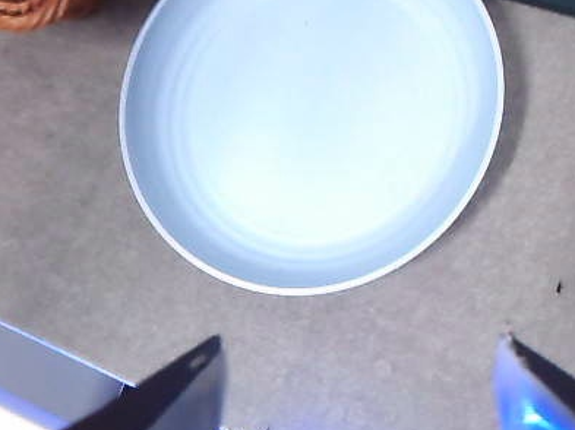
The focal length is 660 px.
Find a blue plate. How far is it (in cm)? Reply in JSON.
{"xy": [313, 97], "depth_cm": 35.6}
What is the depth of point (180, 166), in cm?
36.6
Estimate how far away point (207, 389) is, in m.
0.112
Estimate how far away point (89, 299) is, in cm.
36.3
